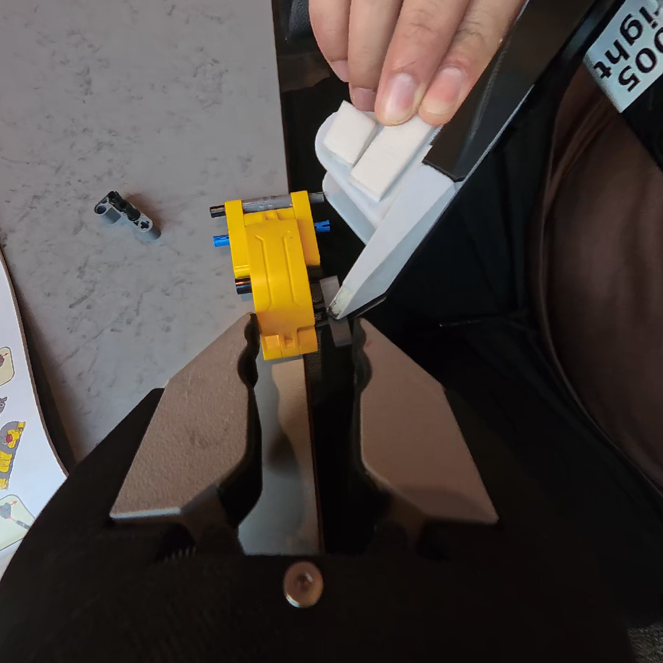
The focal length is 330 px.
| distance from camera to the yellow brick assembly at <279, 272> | 14.0cm |
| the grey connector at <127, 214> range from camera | 15.6cm |
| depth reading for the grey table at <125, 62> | 19.5cm |
